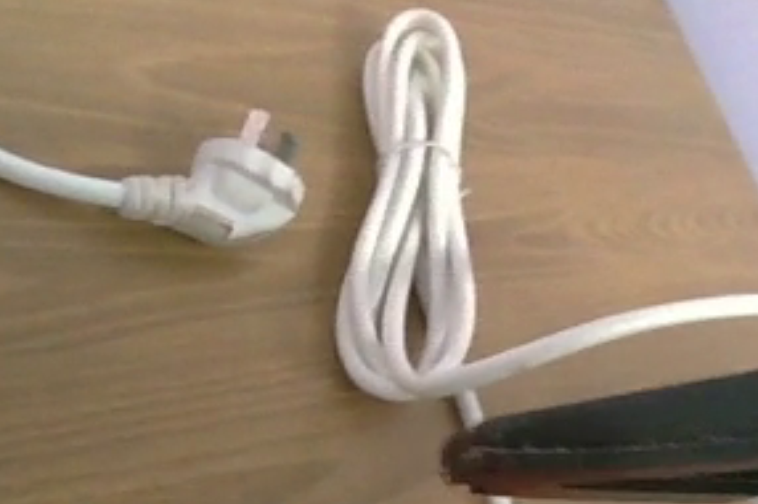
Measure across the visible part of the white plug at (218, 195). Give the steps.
Actual span ≈ 3.0 cm
Endpoints: (196, 153), (242, 240)
Span in the image = sqrt((242 - 196)^2 + (240 - 153)^2) = 98 px
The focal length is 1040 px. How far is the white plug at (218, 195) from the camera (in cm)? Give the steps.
Distance from the camera = focal length * actual span / span in the image = 1040 * 3.0 / 98 = 31.8 cm
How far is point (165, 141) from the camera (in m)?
0.33
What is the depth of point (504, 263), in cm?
44.3
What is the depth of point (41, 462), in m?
0.26
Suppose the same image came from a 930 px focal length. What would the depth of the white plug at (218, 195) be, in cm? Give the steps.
Distance from the camera = focal length * actual span / span in the image = 930 * 3.0 / 98 = 28.5 cm
